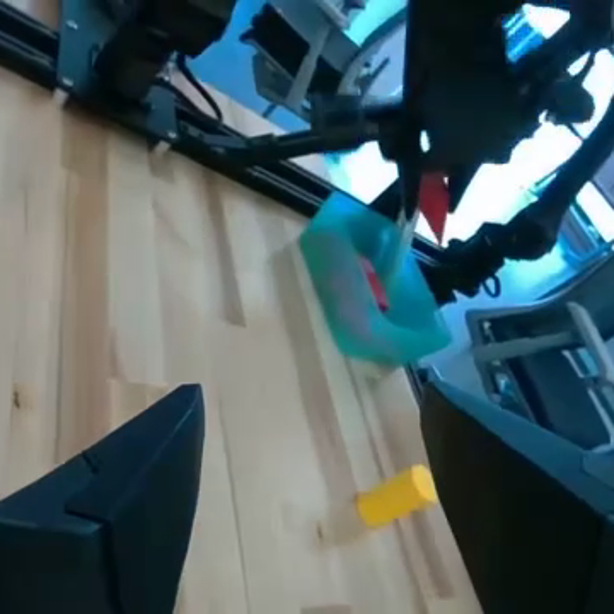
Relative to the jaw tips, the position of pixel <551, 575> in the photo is lower.
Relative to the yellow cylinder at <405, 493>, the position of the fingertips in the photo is higher.
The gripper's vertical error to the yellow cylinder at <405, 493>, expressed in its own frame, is 22 centimetres down.
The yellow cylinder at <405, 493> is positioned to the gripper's right.
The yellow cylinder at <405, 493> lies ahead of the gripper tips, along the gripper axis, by 25 centimetres.
